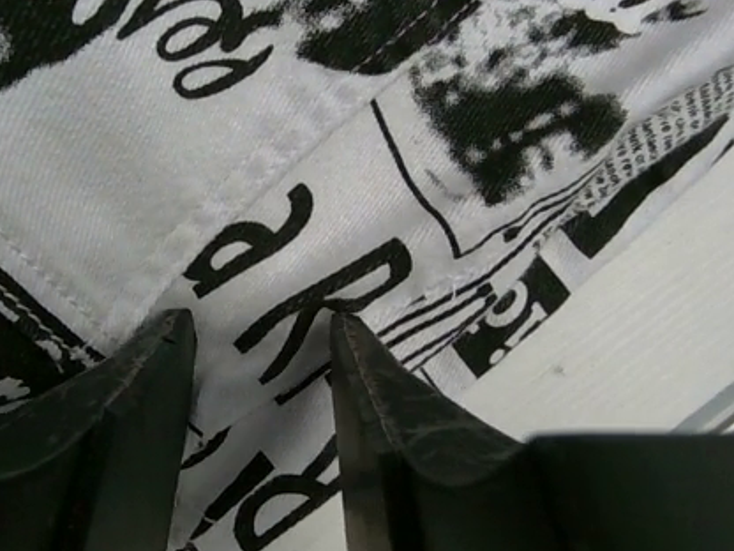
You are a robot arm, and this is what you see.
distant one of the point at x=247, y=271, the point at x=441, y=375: the point at x=441, y=375
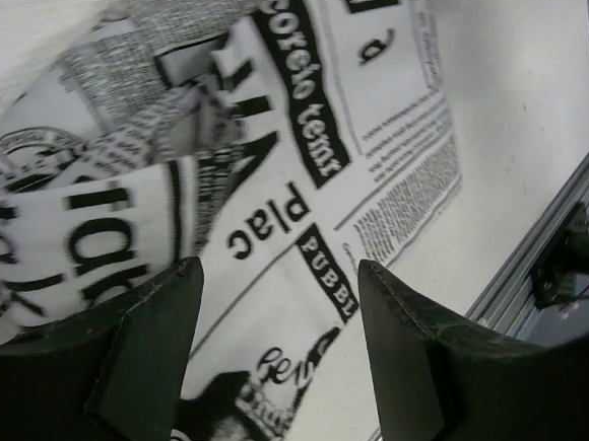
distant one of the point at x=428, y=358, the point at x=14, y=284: the point at x=14, y=284
